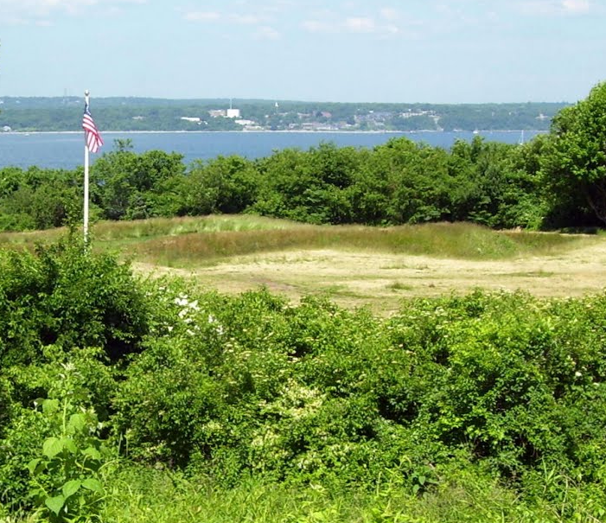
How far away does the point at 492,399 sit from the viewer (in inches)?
380

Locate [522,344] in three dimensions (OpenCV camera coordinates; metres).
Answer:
(2.42, 0.92, 10.09)

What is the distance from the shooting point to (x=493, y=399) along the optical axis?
31.7ft

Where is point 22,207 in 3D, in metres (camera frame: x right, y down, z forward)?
(-19.67, -3.84, 65.48)

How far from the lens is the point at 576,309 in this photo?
1248 centimetres

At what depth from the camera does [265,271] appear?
2690cm

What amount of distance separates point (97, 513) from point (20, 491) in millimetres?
2027

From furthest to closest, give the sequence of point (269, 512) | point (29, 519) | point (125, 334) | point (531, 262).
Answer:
1. point (531, 262)
2. point (125, 334)
3. point (269, 512)
4. point (29, 519)

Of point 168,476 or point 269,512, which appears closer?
point 269,512

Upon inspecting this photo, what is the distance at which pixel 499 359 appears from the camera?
32.2 feet

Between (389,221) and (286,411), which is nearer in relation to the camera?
(286,411)

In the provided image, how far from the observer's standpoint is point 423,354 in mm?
11139

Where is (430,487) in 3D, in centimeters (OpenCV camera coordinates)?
(123, 217, 881)

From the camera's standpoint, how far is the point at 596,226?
51.5 meters

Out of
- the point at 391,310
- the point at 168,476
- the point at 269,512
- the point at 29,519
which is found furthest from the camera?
the point at 391,310

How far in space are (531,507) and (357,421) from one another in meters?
2.78

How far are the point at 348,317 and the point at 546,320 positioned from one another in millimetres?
3068

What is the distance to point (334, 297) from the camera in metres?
20.9

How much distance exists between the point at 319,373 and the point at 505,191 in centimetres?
5275

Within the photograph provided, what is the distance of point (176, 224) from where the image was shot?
44.4m

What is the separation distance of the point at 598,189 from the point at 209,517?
155 feet

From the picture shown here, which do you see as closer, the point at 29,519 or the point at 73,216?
the point at 29,519

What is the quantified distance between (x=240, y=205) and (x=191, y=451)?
2300 inches
